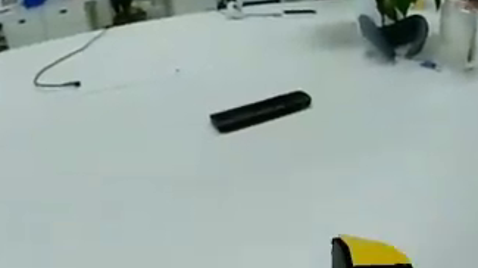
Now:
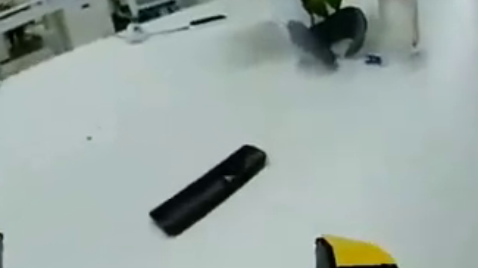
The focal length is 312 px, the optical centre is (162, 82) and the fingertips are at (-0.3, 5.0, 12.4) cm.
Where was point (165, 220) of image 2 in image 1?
[221, 121]
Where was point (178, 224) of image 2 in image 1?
[231, 126]
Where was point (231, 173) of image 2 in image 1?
[282, 104]
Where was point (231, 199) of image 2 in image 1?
[277, 121]
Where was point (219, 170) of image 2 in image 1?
[274, 100]
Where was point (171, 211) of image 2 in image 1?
[227, 117]
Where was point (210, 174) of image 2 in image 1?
[266, 101]
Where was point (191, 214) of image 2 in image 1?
[243, 121]
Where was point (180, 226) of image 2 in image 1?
[232, 127]
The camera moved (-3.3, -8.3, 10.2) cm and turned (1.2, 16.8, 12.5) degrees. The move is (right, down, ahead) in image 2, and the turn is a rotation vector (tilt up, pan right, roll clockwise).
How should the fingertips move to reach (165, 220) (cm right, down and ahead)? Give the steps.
Same point in image 1: (221, 121)
Lens distortion: too large to triangulate
Depth ≈ 29.3 cm
Right of the camera ≈ 0.3 cm
Down from the camera ≈ 13.9 cm
Offset = (right, down, depth) - fingertips = (0.3, 13.9, 29.3) - (-0.3, 5.0, 12.4) = (0.6, 8.9, 16.9) cm
Would the fingertips close on that exact spot? no
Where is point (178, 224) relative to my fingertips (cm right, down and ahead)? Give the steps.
Same point in image 1: (231, 126)
Lens distortion: too large to triangulate
Depth ≈ 28.9 cm
Right of the camera ≈ 1.6 cm
Down from the camera ≈ 14.2 cm
Offset = (right, down, depth) - fingertips = (1.6, 14.2, 28.9) - (-0.3, 5.0, 12.4) = (1.9, 9.2, 16.5) cm
Would the fingertips close on that exact spot? no
